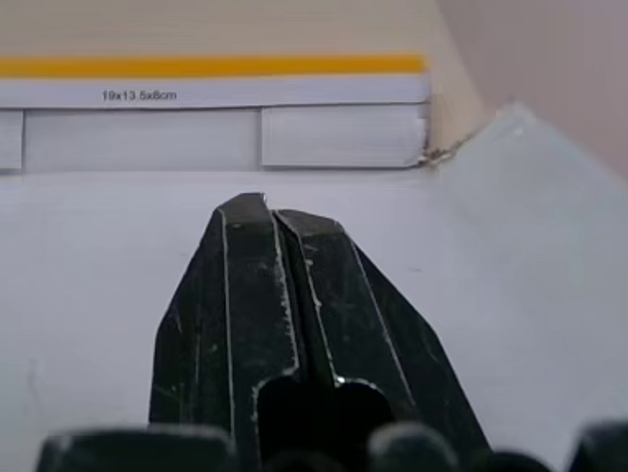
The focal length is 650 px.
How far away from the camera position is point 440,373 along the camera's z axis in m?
0.07

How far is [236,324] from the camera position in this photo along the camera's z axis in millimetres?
63

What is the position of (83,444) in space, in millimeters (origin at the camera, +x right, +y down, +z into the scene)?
(-20, 18, 54)

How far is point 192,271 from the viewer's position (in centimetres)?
7.5

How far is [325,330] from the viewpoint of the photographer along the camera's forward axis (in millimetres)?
65

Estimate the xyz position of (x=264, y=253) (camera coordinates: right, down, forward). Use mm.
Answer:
(-6, 2, 72)

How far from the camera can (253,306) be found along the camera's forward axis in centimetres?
6.6

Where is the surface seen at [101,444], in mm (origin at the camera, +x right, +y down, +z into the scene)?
(-18, 18, 54)

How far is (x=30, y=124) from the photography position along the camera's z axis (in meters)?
0.16

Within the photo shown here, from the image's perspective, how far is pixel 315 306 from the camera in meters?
0.07

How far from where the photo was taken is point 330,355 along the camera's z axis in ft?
0.21

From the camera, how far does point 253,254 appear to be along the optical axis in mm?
72
